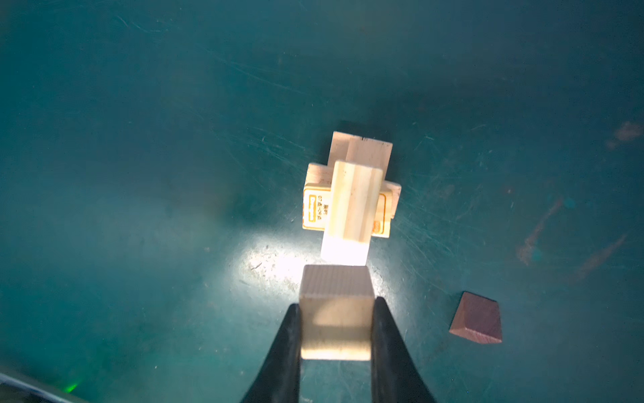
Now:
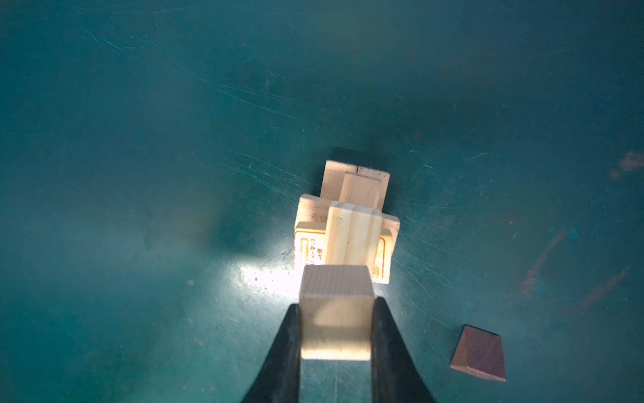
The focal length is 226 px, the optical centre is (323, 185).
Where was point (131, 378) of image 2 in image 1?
[152, 338]
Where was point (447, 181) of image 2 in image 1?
[447, 152]
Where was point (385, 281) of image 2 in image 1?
[386, 236]
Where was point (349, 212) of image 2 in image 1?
[353, 165]
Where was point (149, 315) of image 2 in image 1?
[169, 279]
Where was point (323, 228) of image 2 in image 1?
[329, 185]
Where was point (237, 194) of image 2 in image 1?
[250, 166]
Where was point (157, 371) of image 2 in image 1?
[175, 332]
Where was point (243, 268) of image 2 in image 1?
[255, 236]
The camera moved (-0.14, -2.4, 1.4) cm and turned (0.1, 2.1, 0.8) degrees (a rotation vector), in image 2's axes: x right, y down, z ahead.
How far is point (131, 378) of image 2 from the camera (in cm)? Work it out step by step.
Same point in image 1: (152, 338)
Lens distortion: small, but non-square pixels can throw off triangulation
Depth ≈ 25.3 cm
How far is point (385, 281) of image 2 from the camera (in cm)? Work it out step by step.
Same point in image 1: (386, 236)
Lens distortion: small
Corrected for the turn = (386, 236) rotated by (-0.1, -2.1, -0.8) degrees = (378, 235)
Parallax in y = 235 - 281 = -46 px
Pixels from centre = 235 - 185 = 50 px
Depth = (focal length * move down - pixels from centre * move ahead) / parallax = (226 * (-2.4) - 50 * 1.4) / (-46) = (-542.4 - 70) / (-46) = -612.4 / (-46) = 13.3 cm
